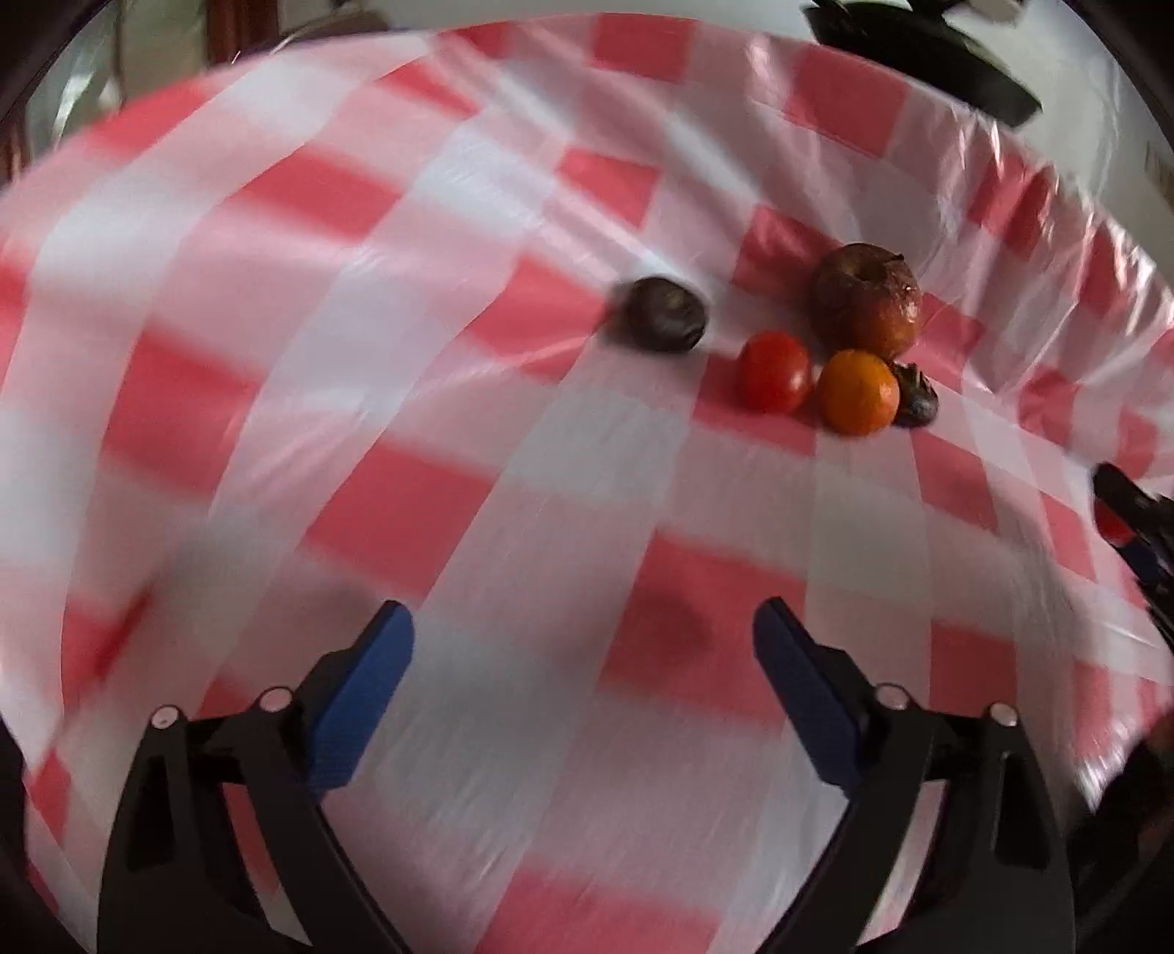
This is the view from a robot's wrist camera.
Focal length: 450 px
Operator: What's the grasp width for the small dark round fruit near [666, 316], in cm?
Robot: 4.0 cm.
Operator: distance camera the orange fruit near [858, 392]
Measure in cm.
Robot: 16.2 cm.
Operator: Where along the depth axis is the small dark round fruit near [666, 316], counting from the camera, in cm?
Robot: 19.3 cm.
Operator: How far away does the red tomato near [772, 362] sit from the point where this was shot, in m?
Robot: 0.169 m.
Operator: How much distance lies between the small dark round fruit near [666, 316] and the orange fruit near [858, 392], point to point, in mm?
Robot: 91 mm.
